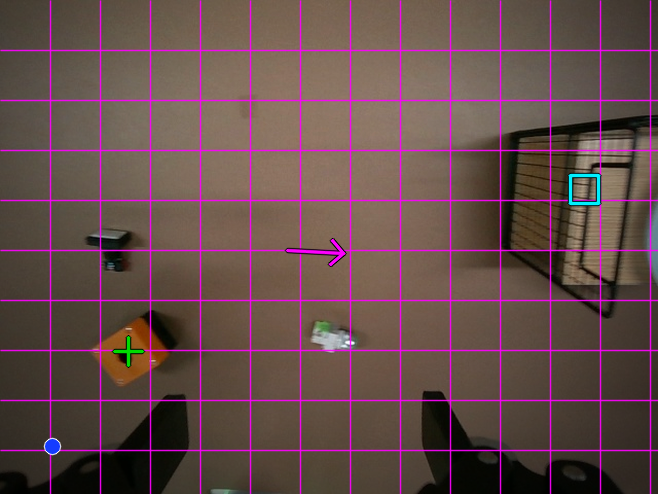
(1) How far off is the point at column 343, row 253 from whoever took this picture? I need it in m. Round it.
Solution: 0.58m.
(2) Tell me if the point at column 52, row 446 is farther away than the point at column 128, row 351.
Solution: Yes.
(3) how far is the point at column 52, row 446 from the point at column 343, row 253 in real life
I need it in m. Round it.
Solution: 0.64m.
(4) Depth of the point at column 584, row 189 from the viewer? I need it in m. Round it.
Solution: 0.40m.
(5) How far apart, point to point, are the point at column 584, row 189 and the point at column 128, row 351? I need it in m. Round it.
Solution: 0.61m.
